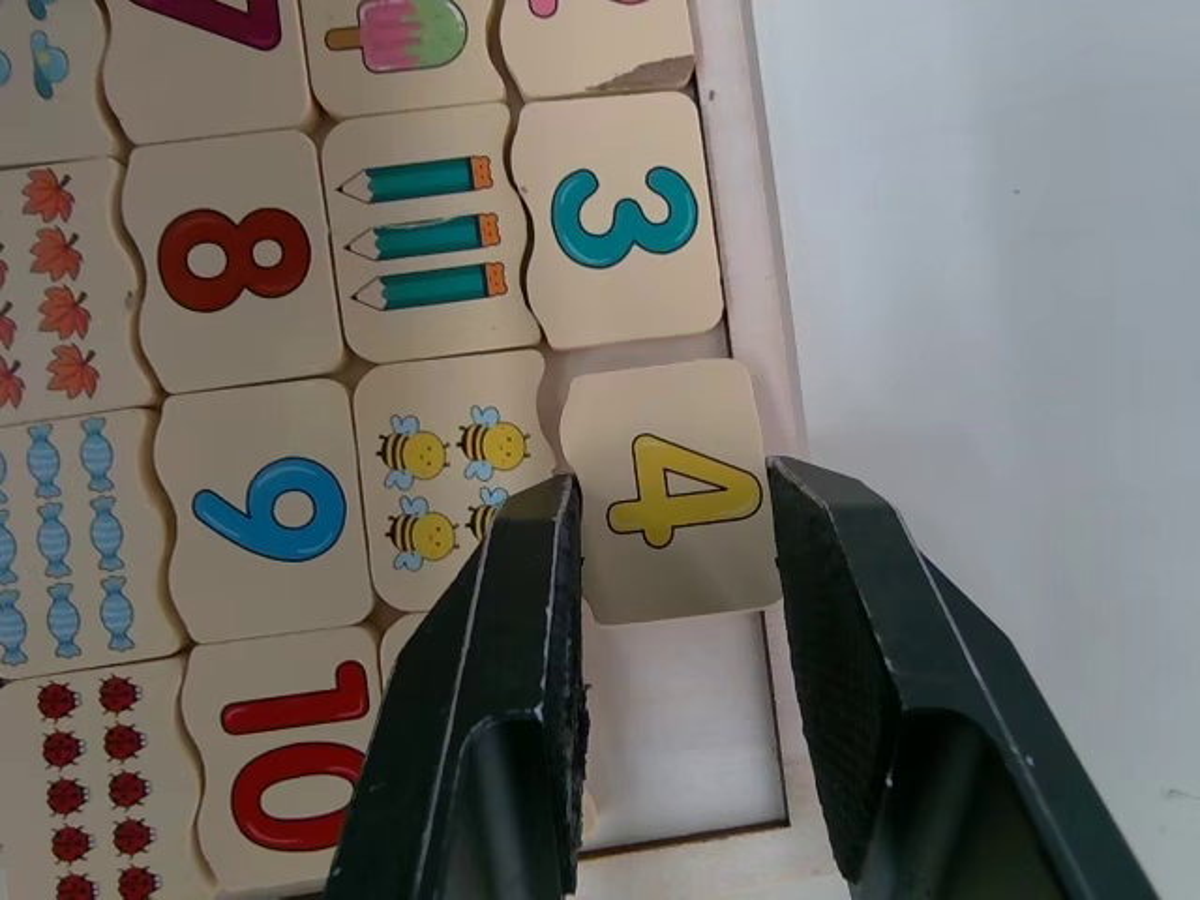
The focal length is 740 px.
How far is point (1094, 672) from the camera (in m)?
0.114
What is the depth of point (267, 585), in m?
0.105
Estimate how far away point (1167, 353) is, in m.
0.113
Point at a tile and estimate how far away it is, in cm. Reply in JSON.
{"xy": [426, 214], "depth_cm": 10.5}
